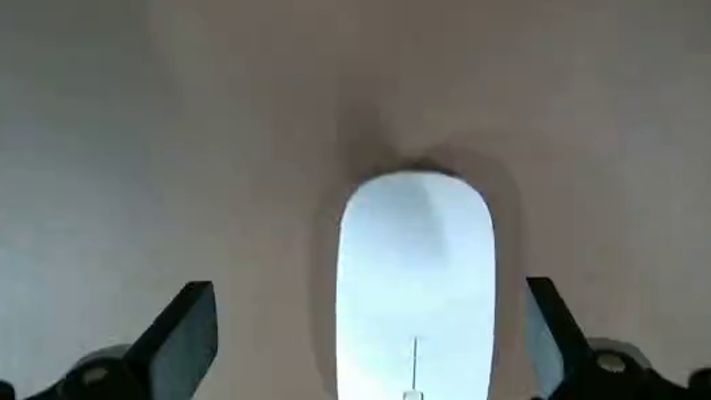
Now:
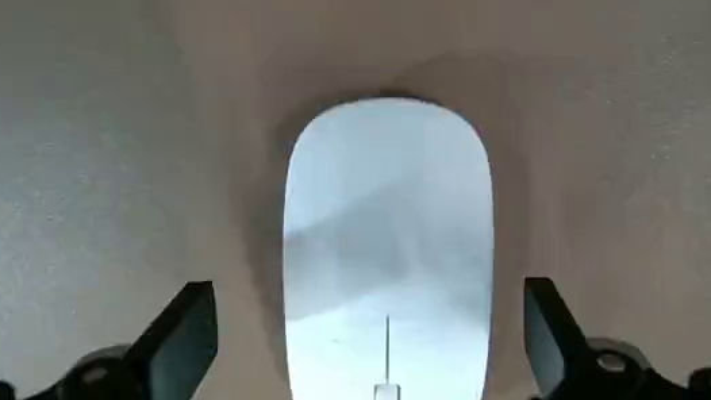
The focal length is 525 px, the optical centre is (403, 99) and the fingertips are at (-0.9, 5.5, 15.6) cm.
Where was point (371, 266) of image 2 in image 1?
[401, 303]
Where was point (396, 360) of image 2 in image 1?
[421, 372]
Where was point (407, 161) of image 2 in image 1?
[431, 222]
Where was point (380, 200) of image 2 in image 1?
[409, 252]
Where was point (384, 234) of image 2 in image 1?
[411, 278]
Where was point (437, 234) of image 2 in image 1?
[453, 277]
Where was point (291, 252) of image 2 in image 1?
[341, 292]
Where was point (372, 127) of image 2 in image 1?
[404, 196]
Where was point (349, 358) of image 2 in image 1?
[383, 372]
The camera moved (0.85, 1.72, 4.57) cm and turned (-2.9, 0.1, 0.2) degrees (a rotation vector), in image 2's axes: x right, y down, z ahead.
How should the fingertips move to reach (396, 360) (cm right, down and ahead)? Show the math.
Match in image 1: (421, 372)
Lens distortion: small
Corrected for the turn = (421, 372) rotated by (2.9, -0.1, -0.2) degrees = (421, 339)
Shift in x = 421 - 396 = 25 px
Pixels from centre = 421 - 403 = 18 px
Depth = (focal length × move right - pixels from centre × move ahead) / shift = (525 × 0.85 - 18 × 4.57) / 25 = (446.25 - 82.26) / 25 = 363.99 / 25 = 14.6 cm
Right of the camera = (x - centre x) × depth / focal length = (396 - 403) × 14.6 / 525 = -0.2 cm
Down from the camera = (y - centre y) × depth / focal length = (360 - 99) × 14.6 / 525 = 7.3 cm
From the fingertips = (right, down, depth) - fingertips = (-0.2, 7.3, 14.6) - (-0.9, 5.5, 15.6) = (0.7, 1.8, -1.0) cm
Between the fingers? maybe
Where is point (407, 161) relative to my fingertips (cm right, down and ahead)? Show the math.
Match in image 1: (431, 222)
Lens distortion: small
Corrected for the turn = (431, 222) rotated by (2.9, -0.1, -0.2) degrees = (430, 194)
Shift in y = 194 - 161 = 33 px
Pixels from centre = 194 - 99 = 95 px
Depth = (focal length × move down - pixels from centre × move ahead) / shift = (525 × 1.72 - 95 × 4.57) / 33 = (903 - 434.15) / 33 = 468.85 / 33 = 14.2 cm
Right of the camera = (x - centre x) × depth / focal length = (407 - 403) × 14.2 / 525 = 0.1 cm
Down from the camera = (y - centre y) × depth / focal length = (161 - 99) × 14.2 / 525 = 1.7 cm
From the fingertips = (right, down, depth) - fingertips = (0.1, 1.7, 14.2) - (-0.9, 5.5, 15.6) = (1.0, -3.8, -1.4) cm
Between the fingers? no
